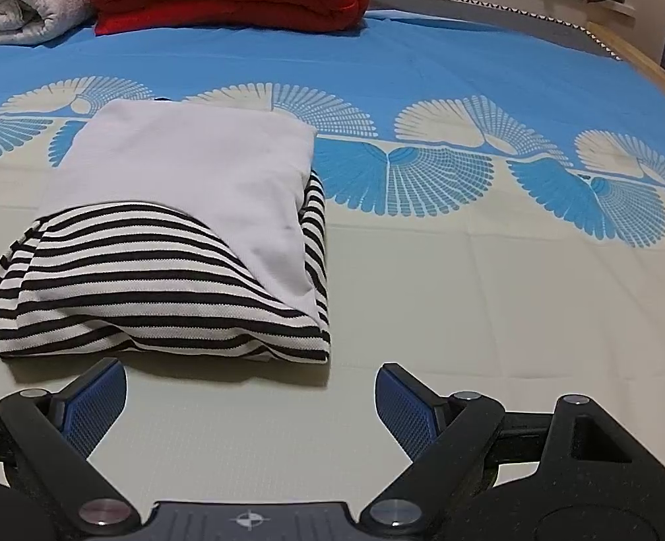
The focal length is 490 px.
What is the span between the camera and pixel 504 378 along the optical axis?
368 mm

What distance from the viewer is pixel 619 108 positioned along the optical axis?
852 millimetres

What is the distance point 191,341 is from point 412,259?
8.99 inches

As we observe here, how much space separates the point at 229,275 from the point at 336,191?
0.771 ft

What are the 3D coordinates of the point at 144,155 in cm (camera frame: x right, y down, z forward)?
(-15.8, -9.8, 39.0)

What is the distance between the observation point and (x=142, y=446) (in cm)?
28.9

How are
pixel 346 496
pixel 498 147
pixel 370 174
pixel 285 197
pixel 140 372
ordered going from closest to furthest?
pixel 346 496 → pixel 140 372 → pixel 285 197 → pixel 370 174 → pixel 498 147

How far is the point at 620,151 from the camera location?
70.5cm

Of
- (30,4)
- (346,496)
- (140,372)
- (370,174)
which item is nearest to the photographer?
(346,496)

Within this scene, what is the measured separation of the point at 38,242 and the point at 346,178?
0.333m

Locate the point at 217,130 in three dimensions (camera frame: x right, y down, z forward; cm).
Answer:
(-10.3, -12.8, 43.0)

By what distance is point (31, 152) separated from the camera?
0.526 meters

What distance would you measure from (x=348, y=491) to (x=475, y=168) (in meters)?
0.439

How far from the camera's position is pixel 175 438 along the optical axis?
0.299m

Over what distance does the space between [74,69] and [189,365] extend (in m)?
0.671

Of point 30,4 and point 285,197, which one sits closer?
point 285,197

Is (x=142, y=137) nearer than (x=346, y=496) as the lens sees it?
No

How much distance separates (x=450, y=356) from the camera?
1.242 feet

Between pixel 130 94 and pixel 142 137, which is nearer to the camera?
pixel 142 137

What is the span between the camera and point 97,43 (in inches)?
32.53

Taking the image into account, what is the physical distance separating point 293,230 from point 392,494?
1.004 feet

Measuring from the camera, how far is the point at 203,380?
0.335 meters

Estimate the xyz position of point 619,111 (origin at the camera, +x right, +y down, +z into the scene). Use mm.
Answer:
(592, -306, 839)
